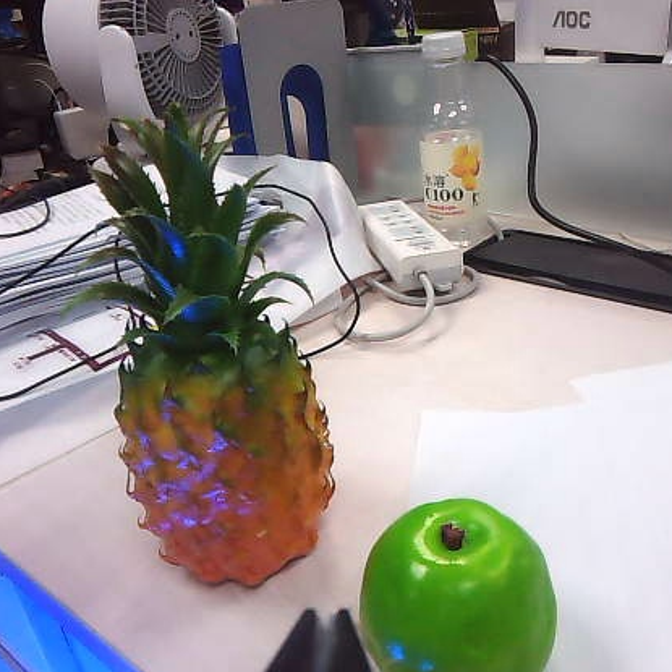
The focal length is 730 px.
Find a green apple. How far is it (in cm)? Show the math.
Position in the image: (457, 606)
Edge pixels: (360, 608), (556, 608)
Span in the image = 556 - 360 = 196 px
Actual span ≈ 7.6 cm
Depth = focal length · actual span / span in the image = 730 · 7.6 / 196 = 28.3 cm
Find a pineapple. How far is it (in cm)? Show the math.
Position in the image: (227, 452)
Edge pixels: (168, 111), (235, 579)
Span in the image = √((235 - 168)² + (579 - 111)²) = 473 px
Actual span ≈ 21.5 cm
Depth = focal length · actual span / span in the image = 730 · 21.5 / 473 = 33.2 cm
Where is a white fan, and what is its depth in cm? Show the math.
Position in the image: (136, 31)
Edge pixels: (54, 68), (227, 13)
Span in the image = √((227 - 54)² + (68 - 13)²) = 182 px
Actual span ≈ 23.1 cm
Depth = focal length · actual span / span in the image = 730 · 23.1 / 182 = 92.7 cm
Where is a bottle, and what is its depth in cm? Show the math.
Position in the image: (450, 144)
Edge pixels: (421, 142), (479, 137)
Span in the image = √((479 - 421)² + (142 - 137)²) = 58 px
Actual span ≈ 5.7 cm
Depth = focal length · actual span / span in the image = 730 · 5.7 / 58 = 71.7 cm
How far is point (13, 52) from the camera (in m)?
1.400
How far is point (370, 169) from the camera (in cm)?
92.6
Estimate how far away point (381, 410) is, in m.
0.498
